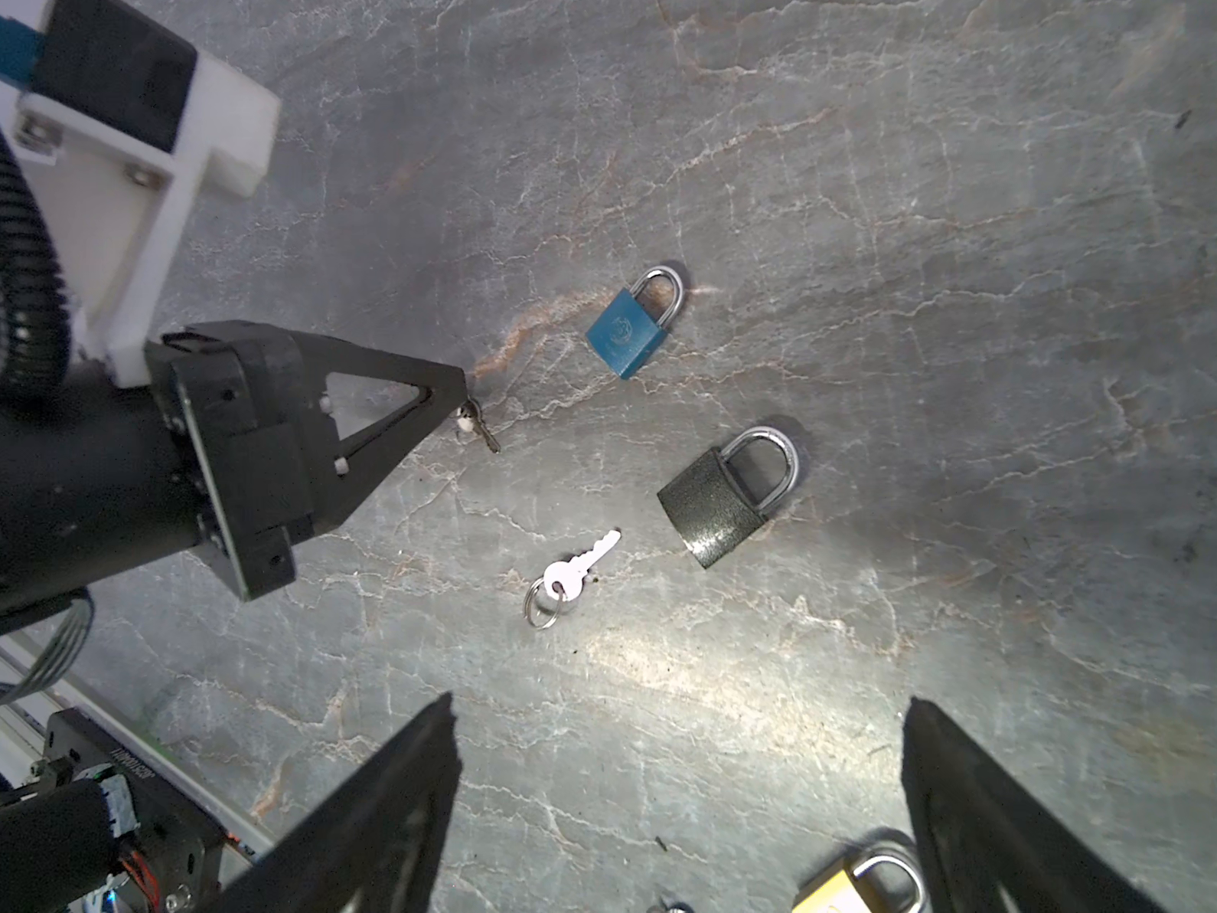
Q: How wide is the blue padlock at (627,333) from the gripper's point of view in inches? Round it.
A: 1 inch
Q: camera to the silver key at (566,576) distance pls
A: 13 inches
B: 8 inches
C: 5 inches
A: B: 8 inches
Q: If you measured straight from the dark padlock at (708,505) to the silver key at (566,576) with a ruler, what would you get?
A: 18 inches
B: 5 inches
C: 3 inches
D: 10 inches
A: C: 3 inches
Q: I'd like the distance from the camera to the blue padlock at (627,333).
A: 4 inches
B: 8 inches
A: B: 8 inches
